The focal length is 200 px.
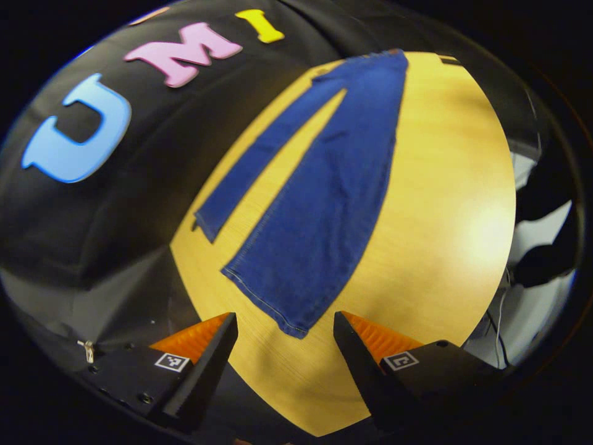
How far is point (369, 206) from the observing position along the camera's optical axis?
228mm

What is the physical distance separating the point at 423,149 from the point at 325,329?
284 mm

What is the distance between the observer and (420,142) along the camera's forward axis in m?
0.220

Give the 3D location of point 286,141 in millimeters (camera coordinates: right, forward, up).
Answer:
(-19, 415, 210)

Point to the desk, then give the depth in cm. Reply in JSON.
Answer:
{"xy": [446, 235], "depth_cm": 15.9}

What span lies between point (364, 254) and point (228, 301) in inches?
9.24

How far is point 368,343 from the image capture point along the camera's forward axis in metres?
0.083

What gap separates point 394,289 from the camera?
16.8 centimetres

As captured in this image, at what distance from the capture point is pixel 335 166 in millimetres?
290

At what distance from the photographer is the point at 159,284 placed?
49.0 cm

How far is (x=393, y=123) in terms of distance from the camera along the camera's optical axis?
25.9cm

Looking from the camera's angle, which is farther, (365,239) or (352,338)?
(365,239)

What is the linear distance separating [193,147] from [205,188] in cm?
16.0

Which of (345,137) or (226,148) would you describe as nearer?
(345,137)

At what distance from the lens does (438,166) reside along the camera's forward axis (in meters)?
0.192

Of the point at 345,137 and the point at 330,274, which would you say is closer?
the point at 330,274

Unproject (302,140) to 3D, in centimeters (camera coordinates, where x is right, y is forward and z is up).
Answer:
(1.6, 37.9, 19.3)

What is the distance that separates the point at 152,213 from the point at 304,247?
0.505 metres

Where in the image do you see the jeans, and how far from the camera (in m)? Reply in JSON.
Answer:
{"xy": [317, 209], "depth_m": 0.274}
